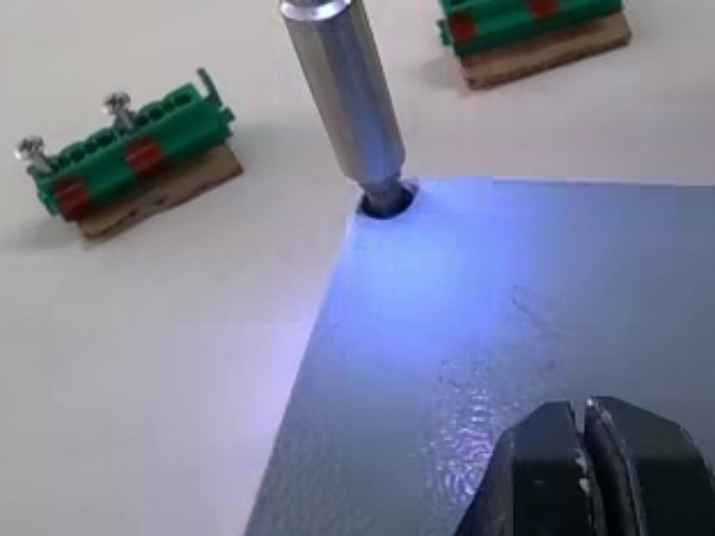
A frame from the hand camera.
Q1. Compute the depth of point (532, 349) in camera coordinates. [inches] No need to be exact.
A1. 4 in.

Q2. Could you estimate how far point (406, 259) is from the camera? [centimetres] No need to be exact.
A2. 13 cm.

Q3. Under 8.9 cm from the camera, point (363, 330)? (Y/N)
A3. N.

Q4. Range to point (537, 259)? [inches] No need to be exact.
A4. 5 in.

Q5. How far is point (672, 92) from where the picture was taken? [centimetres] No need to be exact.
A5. 21 cm.

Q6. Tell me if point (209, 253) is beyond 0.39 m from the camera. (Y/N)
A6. N.

